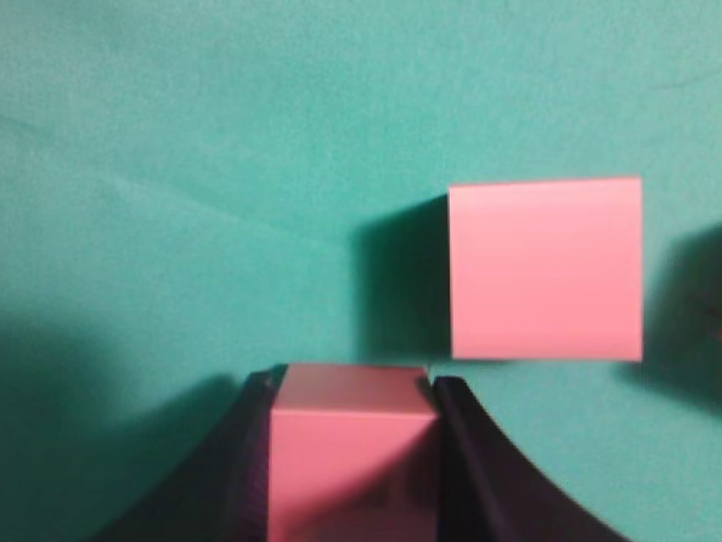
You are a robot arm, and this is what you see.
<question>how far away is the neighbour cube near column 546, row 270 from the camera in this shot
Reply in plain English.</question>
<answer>That's 99 mm.</answer>
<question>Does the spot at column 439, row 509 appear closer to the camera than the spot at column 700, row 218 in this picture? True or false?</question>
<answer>True</answer>
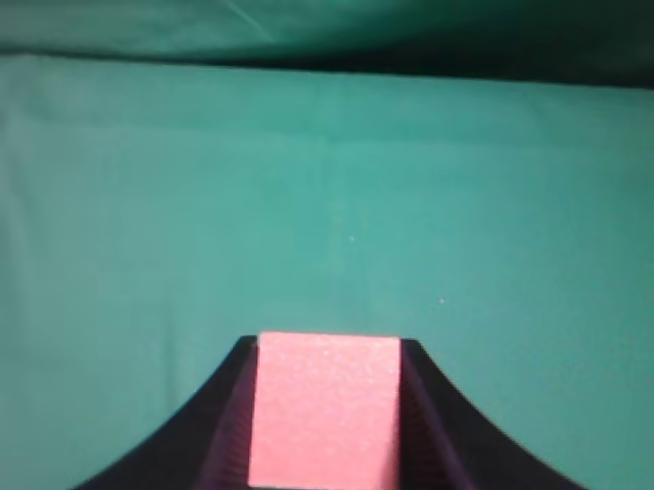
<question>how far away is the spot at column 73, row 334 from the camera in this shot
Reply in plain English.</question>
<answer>That's 304 mm.</answer>
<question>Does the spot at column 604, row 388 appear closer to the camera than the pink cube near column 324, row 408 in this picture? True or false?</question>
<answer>False</answer>
